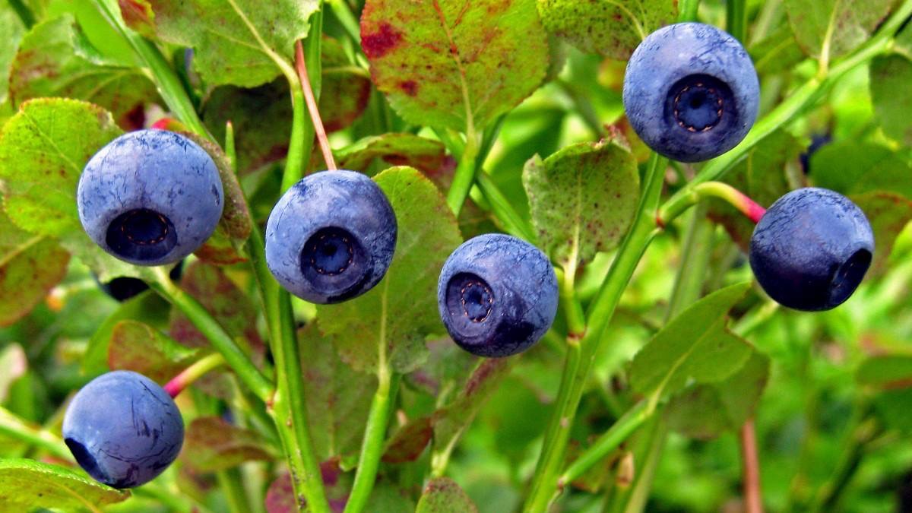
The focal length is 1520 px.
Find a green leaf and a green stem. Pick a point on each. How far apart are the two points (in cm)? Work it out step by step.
Green leaf: at (400, 284), depth ≈ 9.0 cm
Green stem: at (596, 337), depth ≈ 9.2 cm
Difference in the image plane ≈ 1.2 cm
Depth difference = 9.2 - 9.0 = 0.2 cm
Straight-line distance = √(difference in the image plane² + depth difference²) = √(1.2² + 0.2²) = 1.2 cm
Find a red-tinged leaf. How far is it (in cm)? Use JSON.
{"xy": [77, 72], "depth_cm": 10.0}
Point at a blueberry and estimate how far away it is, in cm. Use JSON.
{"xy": [150, 197], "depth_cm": 8.2}
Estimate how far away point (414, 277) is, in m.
0.089
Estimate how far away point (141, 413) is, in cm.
8.8
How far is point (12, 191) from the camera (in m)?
0.091
